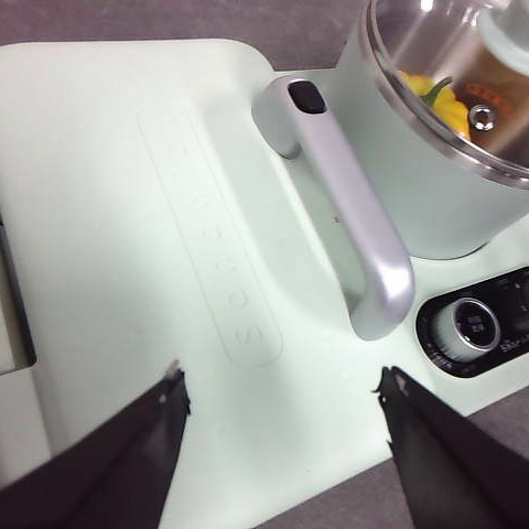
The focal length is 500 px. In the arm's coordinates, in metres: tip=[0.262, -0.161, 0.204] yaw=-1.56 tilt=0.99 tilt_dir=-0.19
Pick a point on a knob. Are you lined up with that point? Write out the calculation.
Knob: at (465, 327)
Spot straight below the gripper: (219, 468)
Gap right in the picture ≈ 0.135 m
Gap up in the picture ≈ 0.085 m
Picture right, in the arm's axes = (cos(yaw), sin(yaw)) = (cos(-1.56), sin(-1.56)) = (0.011, -1.000)
Picture up, in the arm's axes = (-sin(yaw), cos(yaw)) = (1.000, 0.011)
Move = gap right · picture right + gap up · picture up = 0.135 · (0.011, -1.000) + 0.085 · (1.000, 0.011) = (0.086, -0.134) m
New position = tip + move = (0.262, -0.161) + (0.086, -0.134) = (0.348, -0.295) m
Length of the move = √(0.086² + (-0.134)²) = 0.159 m
Lined up (within 0.02 m)? 0.159 ≥ 0.02, so no
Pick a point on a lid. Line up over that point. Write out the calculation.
Lid: at (504, 72)
Spot straight below the gripper: (219, 468)
Gap right in the picture ≈ 0.125 m
Gap up in the picture ≈ 0.193 m
Picture right, in the arm's axes = (cos(yaw), sin(yaw)) = (cos(-1.56), sin(-1.56)) = (0.011, -1.000)
Picture up, in the arm's axes = (-sin(yaw), cos(yaw)) = (1.000, 0.011)
Move = gap right · picture right + gap up · picture up = 0.125 · (0.011, -1.000) + 0.193 · (1.000, 0.011) = (0.194, -0.123) m
New position = tip + move = (0.262, -0.161) + (0.194, -0.123) = (0.456, -0.284) m
Length of the move = √(0.194² + (-0.123)²) = 0.230 m
Already lined up (within 0.02 m)? 0.230 ≥ 0.02, so no
